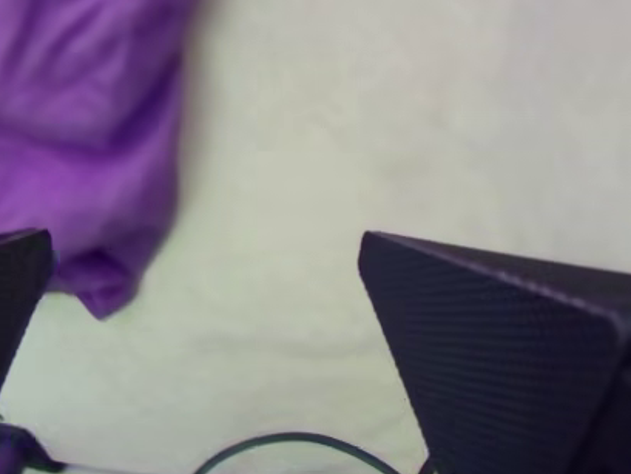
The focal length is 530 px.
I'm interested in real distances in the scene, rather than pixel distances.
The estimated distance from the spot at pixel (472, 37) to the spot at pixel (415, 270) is 104 mm.
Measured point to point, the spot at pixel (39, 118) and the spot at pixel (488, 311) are 162 mm apart.
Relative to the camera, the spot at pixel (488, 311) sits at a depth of 75 mm.
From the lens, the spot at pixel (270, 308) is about 228 mm away.
